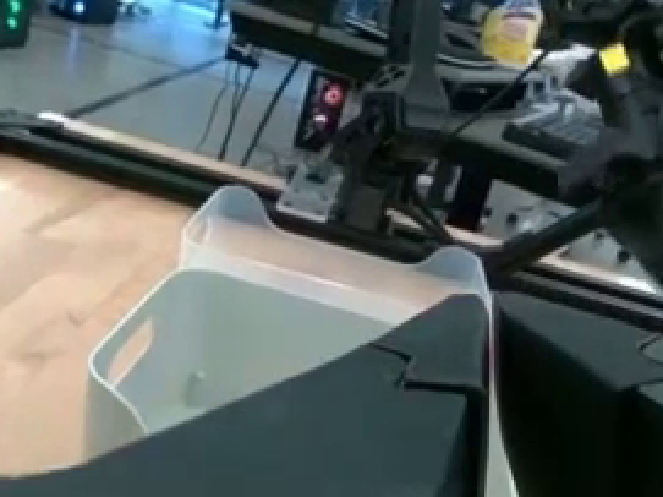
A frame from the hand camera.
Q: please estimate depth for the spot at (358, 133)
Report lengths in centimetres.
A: Somewhere near 75 centimetres.
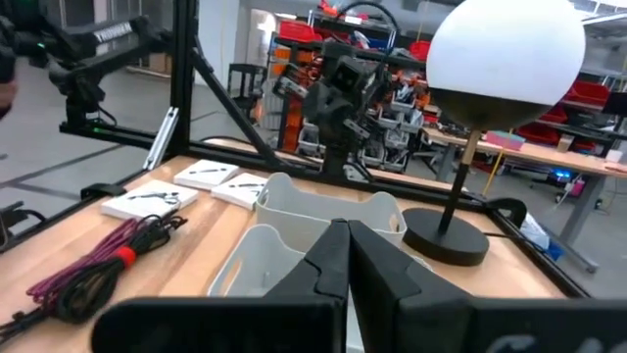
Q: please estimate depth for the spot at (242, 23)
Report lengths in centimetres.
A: Somewhere near 468 centimetres.
